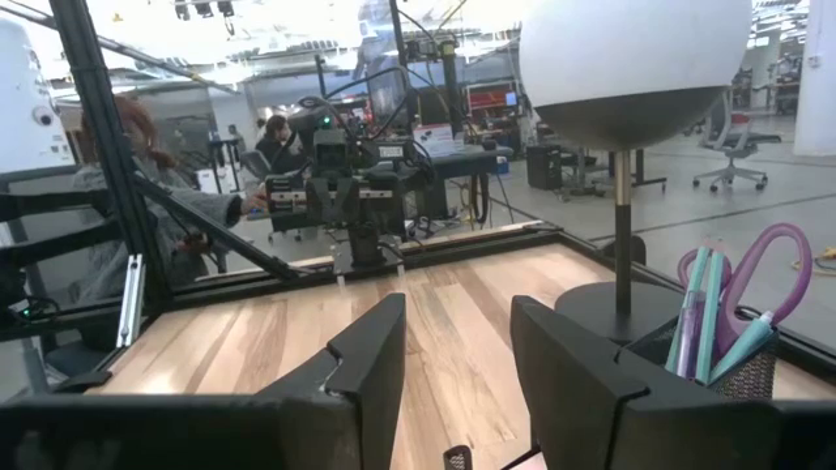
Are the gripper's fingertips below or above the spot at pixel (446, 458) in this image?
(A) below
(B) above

(B)

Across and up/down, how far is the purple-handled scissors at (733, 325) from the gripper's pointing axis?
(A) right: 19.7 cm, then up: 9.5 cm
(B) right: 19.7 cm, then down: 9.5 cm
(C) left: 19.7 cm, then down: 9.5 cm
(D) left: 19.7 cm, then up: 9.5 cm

(B)

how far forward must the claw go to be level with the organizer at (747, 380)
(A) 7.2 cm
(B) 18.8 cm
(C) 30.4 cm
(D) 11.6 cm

(D)

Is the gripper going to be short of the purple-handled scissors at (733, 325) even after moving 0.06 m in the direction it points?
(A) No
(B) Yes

(B)

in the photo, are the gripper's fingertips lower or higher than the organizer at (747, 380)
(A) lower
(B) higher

(B)

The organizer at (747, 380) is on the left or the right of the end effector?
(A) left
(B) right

(B)

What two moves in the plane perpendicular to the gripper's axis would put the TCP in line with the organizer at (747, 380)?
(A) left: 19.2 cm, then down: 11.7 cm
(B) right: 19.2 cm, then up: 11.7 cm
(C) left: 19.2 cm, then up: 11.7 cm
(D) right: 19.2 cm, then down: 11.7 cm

(D)

